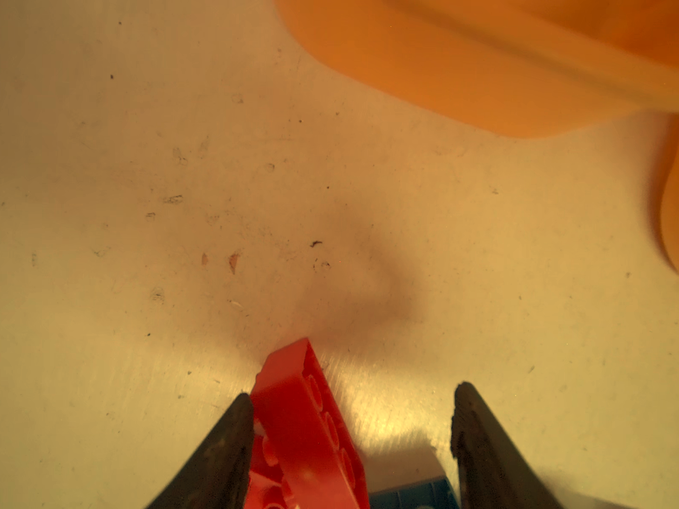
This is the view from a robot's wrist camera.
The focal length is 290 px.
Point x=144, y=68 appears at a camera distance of 4.4 inches.
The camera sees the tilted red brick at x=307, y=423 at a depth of 3.9 inches.
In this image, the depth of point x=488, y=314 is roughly 5.0 inches.
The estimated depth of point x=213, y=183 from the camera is 4.6 inches.
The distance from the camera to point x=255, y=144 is 4.6 inches.
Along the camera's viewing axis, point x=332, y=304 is 4.9 inches out.
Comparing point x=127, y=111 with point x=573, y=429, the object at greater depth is point x=573, y=429.
